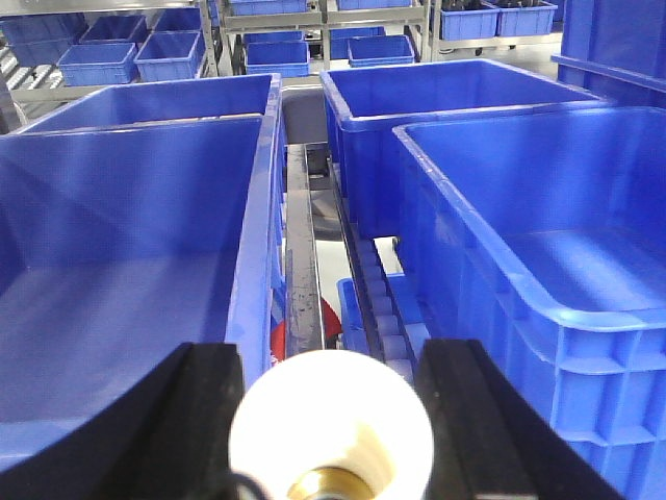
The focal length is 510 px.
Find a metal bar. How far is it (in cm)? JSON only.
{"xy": [304, 299], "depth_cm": 57.0}
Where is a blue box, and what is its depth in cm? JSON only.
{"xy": [368, 99], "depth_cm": 101.1}
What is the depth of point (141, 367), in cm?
48.9
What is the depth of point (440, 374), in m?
0.099
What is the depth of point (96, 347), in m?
0.519
